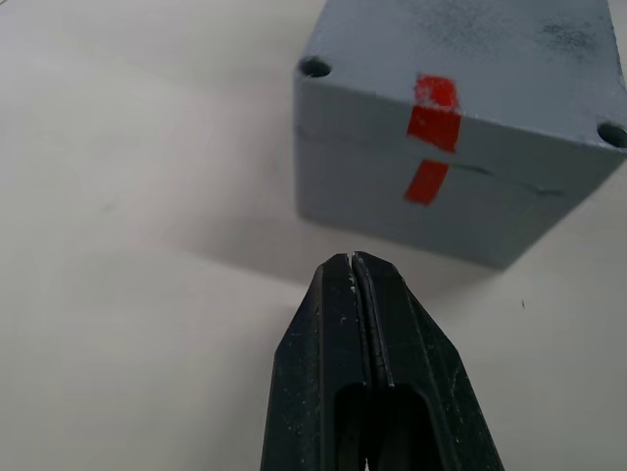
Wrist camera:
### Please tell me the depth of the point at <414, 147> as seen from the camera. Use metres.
~0.09 metres.

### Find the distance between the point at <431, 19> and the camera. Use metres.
~0.10 metres.

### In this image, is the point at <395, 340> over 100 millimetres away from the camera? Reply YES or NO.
NO.

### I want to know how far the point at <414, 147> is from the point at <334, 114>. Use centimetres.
~2 centimetres.

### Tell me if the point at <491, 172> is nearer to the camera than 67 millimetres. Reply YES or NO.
NO.

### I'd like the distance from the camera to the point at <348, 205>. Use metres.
~0.12 metres.

